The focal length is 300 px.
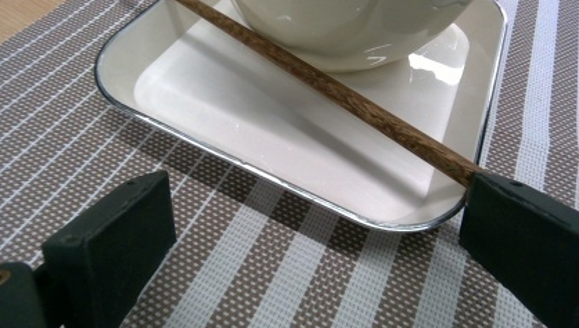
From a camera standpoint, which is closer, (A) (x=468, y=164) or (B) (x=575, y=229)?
(B) (x=575, y=229)

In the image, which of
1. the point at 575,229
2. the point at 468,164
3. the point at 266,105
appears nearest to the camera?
the point at 575,229

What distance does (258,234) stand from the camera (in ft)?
0.350

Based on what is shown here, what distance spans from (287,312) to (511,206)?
0.069 m

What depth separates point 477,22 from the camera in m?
0.157

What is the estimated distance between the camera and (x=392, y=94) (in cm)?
13.9

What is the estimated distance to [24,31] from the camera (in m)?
0.156

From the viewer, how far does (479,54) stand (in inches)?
5.82

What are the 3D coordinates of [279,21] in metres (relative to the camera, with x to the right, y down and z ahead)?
(-0.004, -0.051, 0.106)

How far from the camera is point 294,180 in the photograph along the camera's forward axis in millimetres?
116

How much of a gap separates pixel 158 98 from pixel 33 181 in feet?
0.186

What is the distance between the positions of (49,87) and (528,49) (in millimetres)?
244

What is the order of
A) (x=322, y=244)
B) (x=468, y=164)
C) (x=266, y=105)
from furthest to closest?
(x=266, y=105) → (x=322, y=244) → (x=468, y=164)

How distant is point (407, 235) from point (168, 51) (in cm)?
13.7

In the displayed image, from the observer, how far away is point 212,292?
0.096 metres

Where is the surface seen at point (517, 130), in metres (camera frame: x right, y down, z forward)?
(0.102, -0.015, 0.133)

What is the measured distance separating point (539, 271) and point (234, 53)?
0.141 metres

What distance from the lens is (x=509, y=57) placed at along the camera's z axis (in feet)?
0.524

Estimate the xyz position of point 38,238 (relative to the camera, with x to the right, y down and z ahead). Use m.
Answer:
(-0.087, 0.026, 0.103)

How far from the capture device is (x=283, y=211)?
0.365 feet

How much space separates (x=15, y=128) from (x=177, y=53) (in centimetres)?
7.5

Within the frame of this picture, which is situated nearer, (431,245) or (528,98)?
(431,245)
